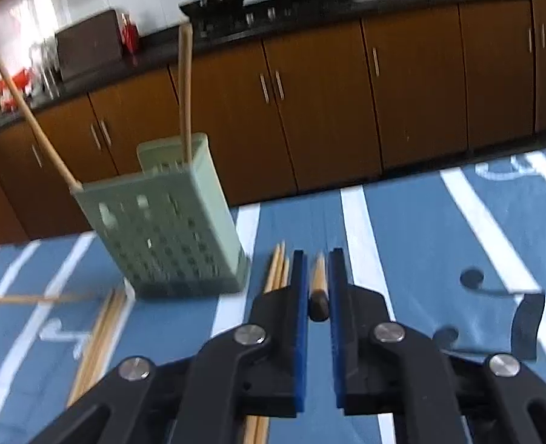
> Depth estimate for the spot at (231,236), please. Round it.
0.4 m
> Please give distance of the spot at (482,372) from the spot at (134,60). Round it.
1.7 m
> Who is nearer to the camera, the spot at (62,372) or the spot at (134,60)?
the spot at (62,372)
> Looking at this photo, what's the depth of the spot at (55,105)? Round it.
1.4 m
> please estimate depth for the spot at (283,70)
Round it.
1.3 m
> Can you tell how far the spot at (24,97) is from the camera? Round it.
1.7 m
